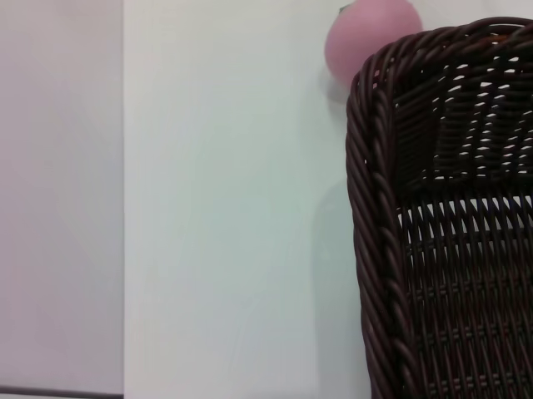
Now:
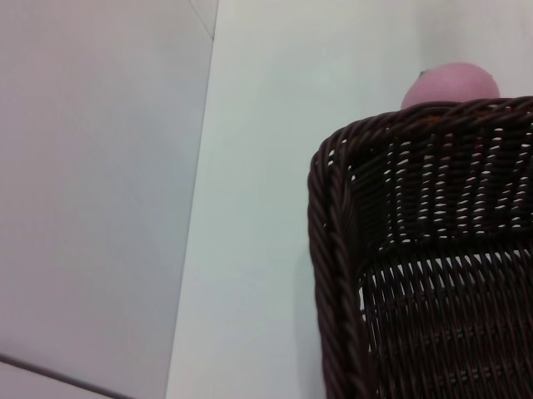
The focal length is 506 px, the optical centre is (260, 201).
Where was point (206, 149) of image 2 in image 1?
[128, 118]
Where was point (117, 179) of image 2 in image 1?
[28, 167]
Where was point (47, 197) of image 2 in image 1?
out of view
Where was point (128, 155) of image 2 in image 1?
[37, 138]
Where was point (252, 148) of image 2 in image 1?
[177, 111]
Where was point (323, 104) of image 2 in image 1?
[245, 54]
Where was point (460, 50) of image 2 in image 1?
out of view
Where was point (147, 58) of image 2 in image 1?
[43, 27]
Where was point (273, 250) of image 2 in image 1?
[214, 216]
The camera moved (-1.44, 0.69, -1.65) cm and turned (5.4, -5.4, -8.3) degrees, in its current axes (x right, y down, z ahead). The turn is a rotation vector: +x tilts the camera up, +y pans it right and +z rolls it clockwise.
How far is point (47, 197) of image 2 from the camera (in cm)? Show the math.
Match in image 1: out of view, so can't triangulate
Depth by eye ≈ 30.2 cm
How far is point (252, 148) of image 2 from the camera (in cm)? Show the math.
Match in image 1: (177, 111)
Lens distortion: small
Corrected for the turn = (177, 111) rotated by (-5.4, 5.4, 8.3) degrees = (236, 153)
Parallax in x = 236 − 252 = -16 px
Pixels from centre = 236 − 260 = -24 px
Depth = (focal length × move right − pixels from centre × move ahead) ÷ parallax = (506 × (-1.44) − (-24) × (-1.65)) ÷ (-16) = (-728.64 − 39.6) ÷ (-16) = -768.24 ÷ (-16) = 48.0 cm
